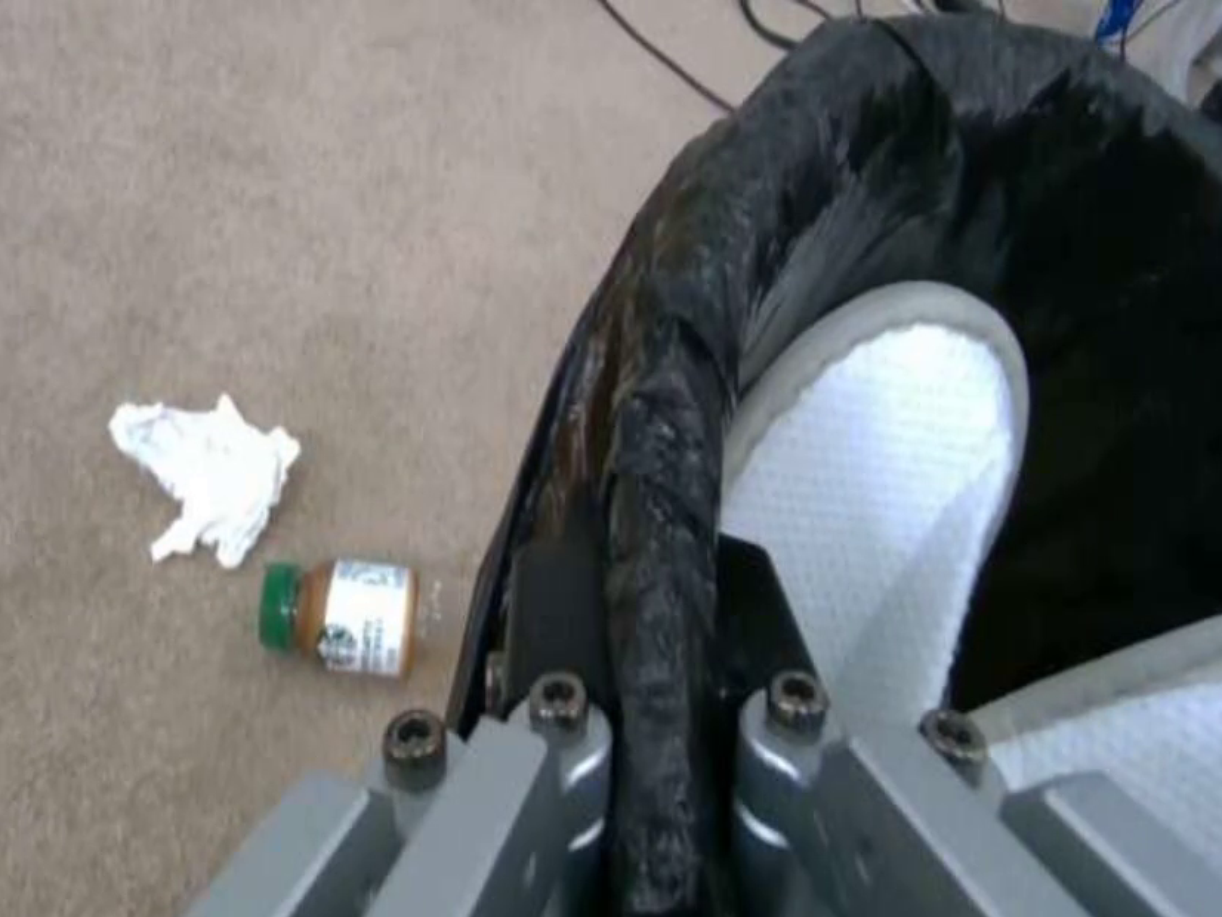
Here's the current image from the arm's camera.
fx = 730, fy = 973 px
The white tissue appears at a camera distance of 477 mm.
Lengthwise, the small green-capped bottle comes in at around 91 mm.
